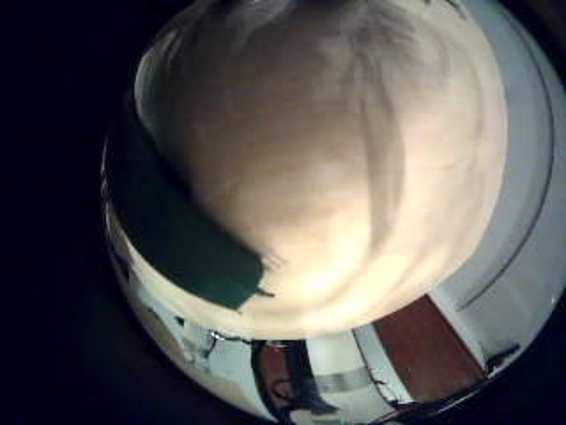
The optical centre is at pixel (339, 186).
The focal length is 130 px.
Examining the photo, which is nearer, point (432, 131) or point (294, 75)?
point (294, 75)

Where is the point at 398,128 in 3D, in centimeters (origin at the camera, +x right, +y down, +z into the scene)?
(2.5, -2.5, 5.0)

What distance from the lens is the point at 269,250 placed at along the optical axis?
60 millimetres

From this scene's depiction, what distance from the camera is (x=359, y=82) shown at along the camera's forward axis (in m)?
0.04

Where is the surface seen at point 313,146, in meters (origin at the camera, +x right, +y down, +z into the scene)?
(-0.009, -0.014, 0.044)

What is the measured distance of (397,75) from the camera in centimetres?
3.8

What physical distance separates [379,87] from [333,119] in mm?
22

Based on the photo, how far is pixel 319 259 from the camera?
0.228 ft

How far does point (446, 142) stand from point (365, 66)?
0.185 feet

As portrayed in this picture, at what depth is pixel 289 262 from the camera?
0.215 ft

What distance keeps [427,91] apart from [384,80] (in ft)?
0.07

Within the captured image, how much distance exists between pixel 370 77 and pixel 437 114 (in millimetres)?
37

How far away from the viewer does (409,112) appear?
1.82 inches

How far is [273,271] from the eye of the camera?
6.6cm

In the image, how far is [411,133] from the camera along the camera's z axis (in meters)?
0.05

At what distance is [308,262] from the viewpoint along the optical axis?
6.9 centimetres

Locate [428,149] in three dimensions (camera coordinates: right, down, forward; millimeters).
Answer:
(45, -19, 58)

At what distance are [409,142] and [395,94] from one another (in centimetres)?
2.2
